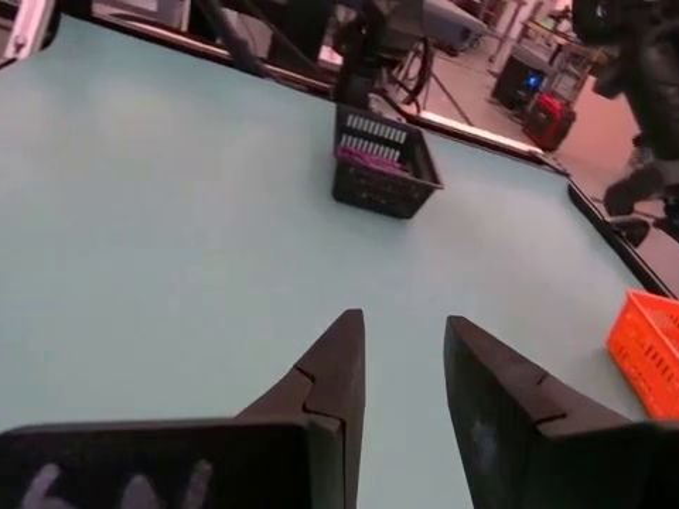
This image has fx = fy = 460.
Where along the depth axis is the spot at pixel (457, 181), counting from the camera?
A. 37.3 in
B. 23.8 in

B.

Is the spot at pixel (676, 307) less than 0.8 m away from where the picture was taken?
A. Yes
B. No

A.

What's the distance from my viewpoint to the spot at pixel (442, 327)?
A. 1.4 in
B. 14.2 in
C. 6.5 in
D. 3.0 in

B.

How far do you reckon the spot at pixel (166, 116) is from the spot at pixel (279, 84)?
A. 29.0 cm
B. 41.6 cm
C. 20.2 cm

C.

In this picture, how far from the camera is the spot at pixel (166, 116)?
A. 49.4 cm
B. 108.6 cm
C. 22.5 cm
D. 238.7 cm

A.

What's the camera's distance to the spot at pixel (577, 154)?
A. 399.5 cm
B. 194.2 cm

A.

